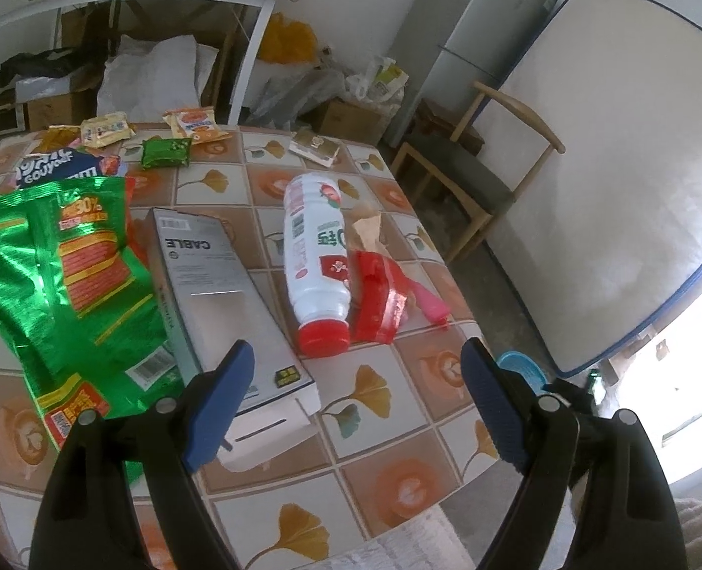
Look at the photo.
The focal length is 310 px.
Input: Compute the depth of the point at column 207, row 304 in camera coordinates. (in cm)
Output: 20.8 centimetres
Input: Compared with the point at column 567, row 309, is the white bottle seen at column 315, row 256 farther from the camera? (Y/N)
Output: N
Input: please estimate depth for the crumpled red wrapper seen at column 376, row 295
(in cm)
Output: 29.2 centimetres
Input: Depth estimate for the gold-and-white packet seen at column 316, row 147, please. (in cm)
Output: 44.2 centimetres
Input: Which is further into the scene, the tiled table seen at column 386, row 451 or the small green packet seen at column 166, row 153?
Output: The small green packet
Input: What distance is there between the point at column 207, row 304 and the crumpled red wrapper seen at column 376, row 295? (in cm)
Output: 15.5 centimetres
